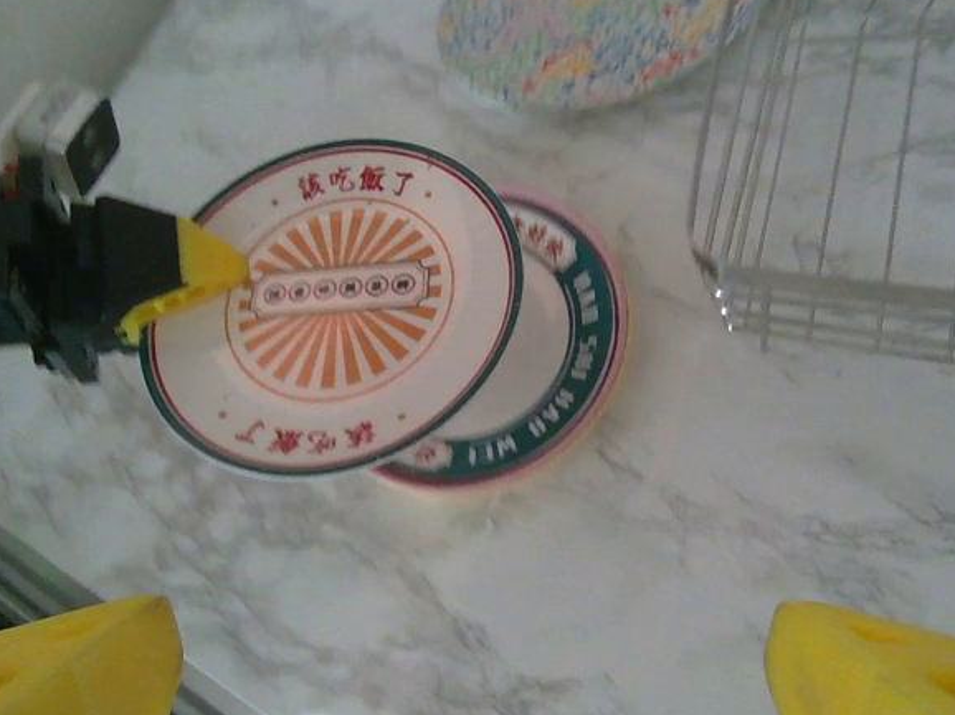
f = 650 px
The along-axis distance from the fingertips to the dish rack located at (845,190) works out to 0.316 m.
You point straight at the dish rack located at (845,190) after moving 0.212 m right and 0.017 m up.
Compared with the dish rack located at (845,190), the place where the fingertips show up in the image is lower.
